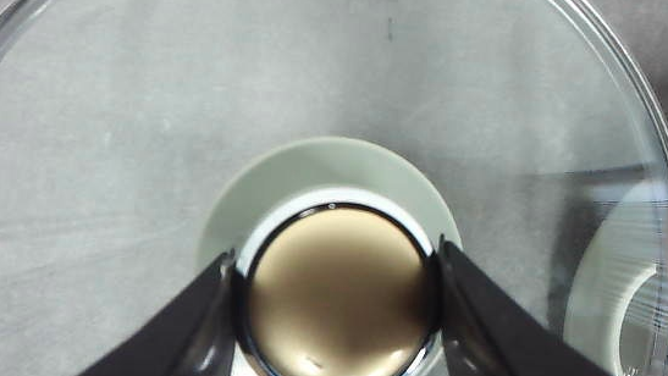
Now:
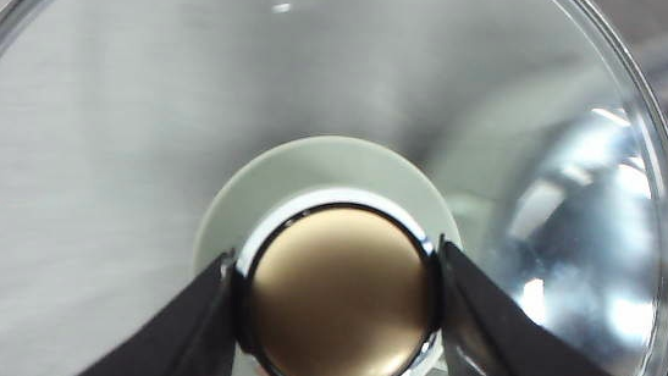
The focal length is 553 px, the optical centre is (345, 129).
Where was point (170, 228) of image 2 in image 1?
hidden
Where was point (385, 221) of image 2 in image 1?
moved
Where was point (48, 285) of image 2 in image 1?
hidden
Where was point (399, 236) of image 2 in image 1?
moved
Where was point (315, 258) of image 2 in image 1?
moved
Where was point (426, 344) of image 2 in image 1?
moved
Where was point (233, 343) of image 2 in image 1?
on the gripper
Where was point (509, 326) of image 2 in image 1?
on the gripper
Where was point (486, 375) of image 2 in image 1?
on the gripper
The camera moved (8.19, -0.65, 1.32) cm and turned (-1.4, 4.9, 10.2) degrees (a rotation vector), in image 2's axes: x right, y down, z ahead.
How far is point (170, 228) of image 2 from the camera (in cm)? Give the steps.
Same point in image 1: hidden, so can't triangulate
Depth ≈ 34.1 cm
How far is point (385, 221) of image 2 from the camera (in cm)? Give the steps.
Same point in image 1: it moved, so can't triangulate
Depth ≈ 11.5 cm
